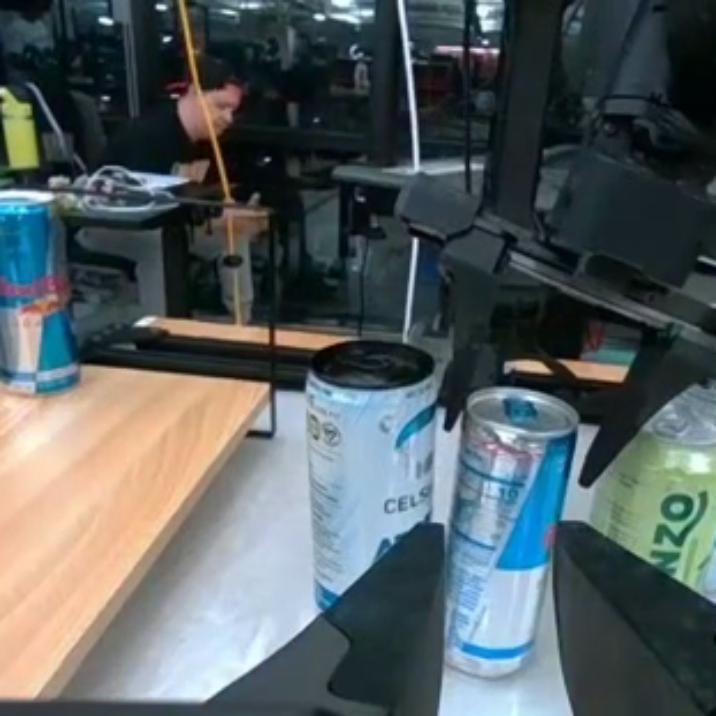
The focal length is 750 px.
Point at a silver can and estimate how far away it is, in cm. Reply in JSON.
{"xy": [369, 381], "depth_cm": 30.4}
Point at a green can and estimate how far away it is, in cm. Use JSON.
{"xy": [661, 493], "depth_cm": 35.8}
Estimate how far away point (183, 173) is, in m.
2.391
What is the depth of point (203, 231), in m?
2.319
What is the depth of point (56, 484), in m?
0.416
